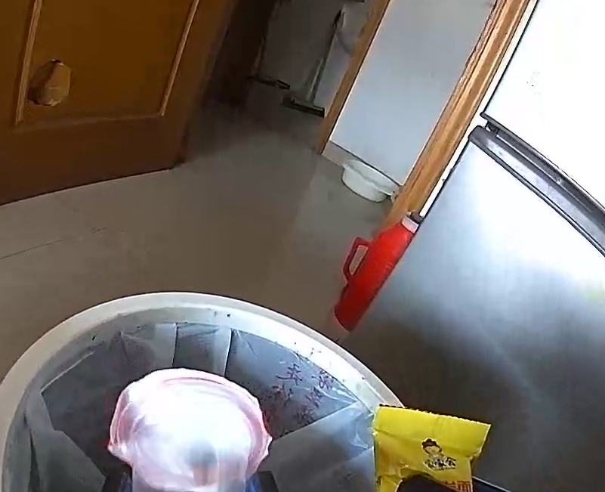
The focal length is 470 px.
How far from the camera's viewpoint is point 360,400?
279 millimetres

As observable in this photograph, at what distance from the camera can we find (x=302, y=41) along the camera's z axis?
3237 millimetres

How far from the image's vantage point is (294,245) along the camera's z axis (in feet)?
4.936

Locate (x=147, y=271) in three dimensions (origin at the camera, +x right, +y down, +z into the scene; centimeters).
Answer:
(-36.3, 5.5, 105.8)

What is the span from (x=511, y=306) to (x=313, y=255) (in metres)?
0.985

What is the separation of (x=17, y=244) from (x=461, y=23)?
2.111 m

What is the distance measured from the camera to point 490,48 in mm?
982

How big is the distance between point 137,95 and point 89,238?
0.461 m

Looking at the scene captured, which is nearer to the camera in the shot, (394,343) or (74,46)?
(394,343)

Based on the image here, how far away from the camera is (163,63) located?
1252 millimetres

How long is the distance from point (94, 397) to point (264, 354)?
0.111 metres

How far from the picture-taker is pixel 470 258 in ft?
1.892

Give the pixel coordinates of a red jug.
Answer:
(375, 268)

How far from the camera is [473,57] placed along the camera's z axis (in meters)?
1.011

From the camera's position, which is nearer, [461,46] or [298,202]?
[298,202]

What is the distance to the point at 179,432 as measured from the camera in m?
0.110

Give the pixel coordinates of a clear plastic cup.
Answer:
[186,451]

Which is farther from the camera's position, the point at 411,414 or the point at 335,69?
the point at 335,69

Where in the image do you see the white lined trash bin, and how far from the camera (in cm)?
(12, 421), 15.1 cm

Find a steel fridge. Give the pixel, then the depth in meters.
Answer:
(571, 224), 0.495 meters

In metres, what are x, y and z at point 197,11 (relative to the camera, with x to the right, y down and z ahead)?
(-0.257, -0.713, 1.243)
